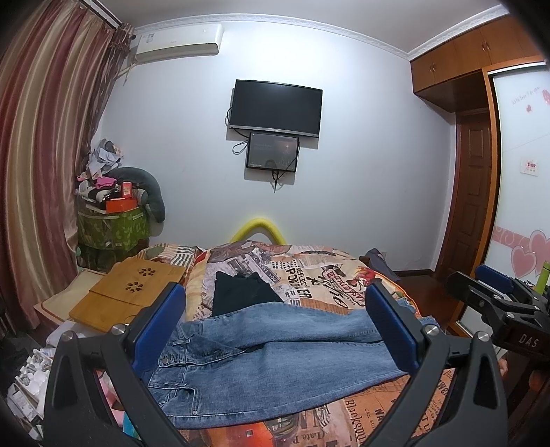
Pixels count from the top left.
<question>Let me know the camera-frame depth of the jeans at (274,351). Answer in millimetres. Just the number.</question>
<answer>367</answer>
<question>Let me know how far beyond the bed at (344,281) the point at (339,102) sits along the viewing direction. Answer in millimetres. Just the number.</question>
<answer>736</answer>
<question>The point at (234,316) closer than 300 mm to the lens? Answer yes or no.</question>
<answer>no</answer>
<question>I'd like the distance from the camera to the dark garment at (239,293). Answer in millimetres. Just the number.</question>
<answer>696</answer>
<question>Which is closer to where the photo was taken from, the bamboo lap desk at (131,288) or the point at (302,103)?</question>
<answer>bamboo lap desk at (131,288)</answer>
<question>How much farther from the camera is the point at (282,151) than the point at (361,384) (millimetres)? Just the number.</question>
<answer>1345</answer>
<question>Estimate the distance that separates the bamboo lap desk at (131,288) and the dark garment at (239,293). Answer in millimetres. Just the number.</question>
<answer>435</answer>
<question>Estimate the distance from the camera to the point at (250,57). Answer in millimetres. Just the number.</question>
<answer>1435</answer>
